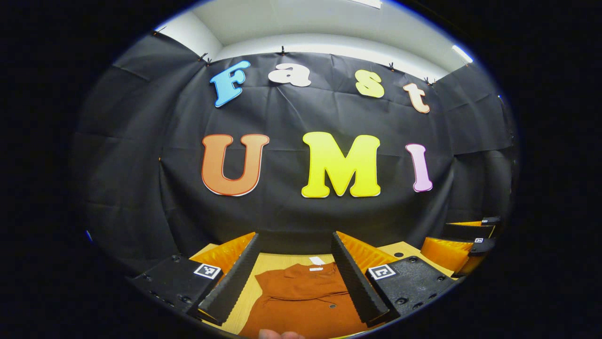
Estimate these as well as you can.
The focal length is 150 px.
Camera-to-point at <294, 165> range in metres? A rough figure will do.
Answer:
Somewhere near 0.56 m.
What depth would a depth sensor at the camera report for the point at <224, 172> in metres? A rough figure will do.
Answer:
I'd estimate 0.56 m.
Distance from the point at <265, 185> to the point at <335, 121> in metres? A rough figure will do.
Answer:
They're about 0.41 m apart.
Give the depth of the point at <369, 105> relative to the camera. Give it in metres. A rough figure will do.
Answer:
The camera is 0.61 m from the point at <369, 105>.
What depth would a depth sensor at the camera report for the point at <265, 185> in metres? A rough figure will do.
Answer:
Approximately 0.56 m.
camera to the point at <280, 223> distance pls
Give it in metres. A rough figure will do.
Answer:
The depth is 0.55 m.
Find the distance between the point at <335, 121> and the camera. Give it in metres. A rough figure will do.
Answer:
0.58 m or so.
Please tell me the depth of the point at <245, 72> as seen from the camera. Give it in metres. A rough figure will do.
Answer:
About 0.61 m from the camera.
